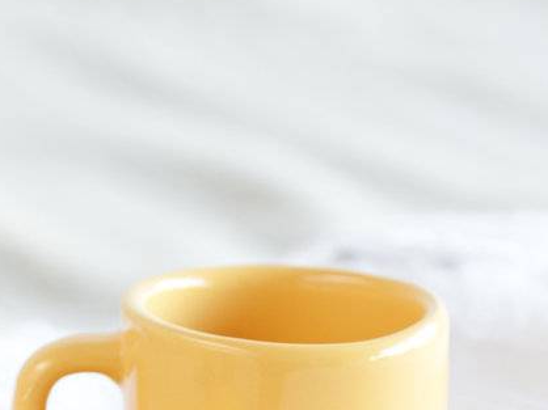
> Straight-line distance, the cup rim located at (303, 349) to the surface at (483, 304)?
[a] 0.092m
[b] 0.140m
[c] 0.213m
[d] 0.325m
[c] 0.213m
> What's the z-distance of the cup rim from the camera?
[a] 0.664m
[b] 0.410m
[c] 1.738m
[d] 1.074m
[a] 0.664m
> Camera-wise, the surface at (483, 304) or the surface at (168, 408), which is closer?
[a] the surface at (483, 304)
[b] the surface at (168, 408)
[b] the surface at (168, 408)
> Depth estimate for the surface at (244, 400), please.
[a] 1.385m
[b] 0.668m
[b] 0.668m
